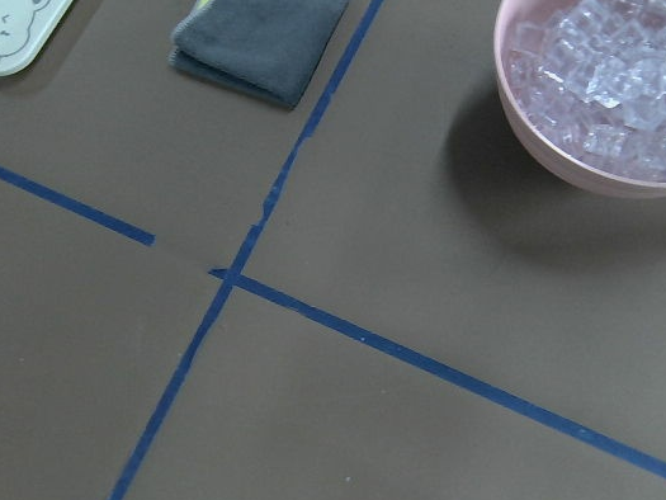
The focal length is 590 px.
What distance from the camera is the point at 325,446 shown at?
0.415 m

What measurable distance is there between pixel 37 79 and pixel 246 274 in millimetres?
269

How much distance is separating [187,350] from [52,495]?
0.136m

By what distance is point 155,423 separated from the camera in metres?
0.434

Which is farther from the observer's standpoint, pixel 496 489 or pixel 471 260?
pixel 471 260

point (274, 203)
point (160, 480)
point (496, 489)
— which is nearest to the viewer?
point (496, 489)

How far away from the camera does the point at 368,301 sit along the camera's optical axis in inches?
17.34

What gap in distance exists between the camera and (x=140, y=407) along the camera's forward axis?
1.437 feet

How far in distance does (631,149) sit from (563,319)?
127 millimetres

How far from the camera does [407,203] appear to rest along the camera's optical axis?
459 millimetres

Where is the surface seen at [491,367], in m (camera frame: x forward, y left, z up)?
(0.416, -0.114, -0.084)

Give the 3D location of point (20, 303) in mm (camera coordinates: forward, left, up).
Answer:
(473, 245, -42)

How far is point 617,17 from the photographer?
1.355 feet

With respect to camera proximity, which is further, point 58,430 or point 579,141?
point 58,430

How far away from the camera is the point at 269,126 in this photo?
1.614 feet

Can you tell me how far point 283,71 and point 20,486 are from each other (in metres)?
0.372

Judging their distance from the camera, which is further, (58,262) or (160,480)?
(58,262)

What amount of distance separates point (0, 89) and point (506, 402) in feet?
1.646

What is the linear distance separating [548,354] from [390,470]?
0.139 metres

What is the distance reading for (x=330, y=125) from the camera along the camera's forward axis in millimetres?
486

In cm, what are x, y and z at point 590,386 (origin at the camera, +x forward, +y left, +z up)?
(40.4, -18.1, -9.6)

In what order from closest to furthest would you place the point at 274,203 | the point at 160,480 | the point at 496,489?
the point at 496,489 < the point at 160,480 < the point at 274,203

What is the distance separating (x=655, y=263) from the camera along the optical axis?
1.388ft
